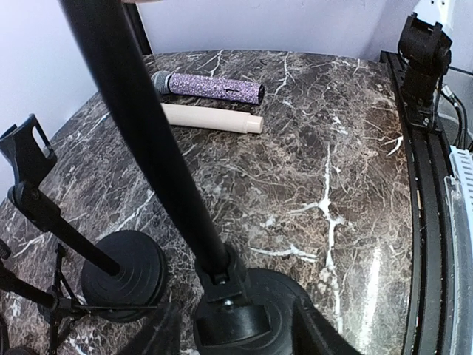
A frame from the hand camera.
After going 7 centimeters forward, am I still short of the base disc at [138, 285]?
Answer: yes
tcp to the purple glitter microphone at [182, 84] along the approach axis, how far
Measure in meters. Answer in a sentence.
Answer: Ignoring sideways offset, the purple glitter microphone at [182, 84] is ahead of the fingertips along the approach axis by 0.417 meters.
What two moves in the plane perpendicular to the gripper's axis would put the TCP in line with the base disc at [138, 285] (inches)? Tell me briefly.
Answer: Move 3.9 inches left and 4.3 inches down.
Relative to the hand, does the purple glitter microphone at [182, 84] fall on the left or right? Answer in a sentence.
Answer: The lateral correction needed for the purple glitter microphone at [182, 84] is to the left.
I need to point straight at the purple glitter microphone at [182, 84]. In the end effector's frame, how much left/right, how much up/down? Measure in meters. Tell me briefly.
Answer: Move 0.094 meters left and 0.066 meters up.
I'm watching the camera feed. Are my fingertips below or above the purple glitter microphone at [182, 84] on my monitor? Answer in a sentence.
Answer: The fingertips appear below the purple glitter microphone at [182, 84] in the shot.
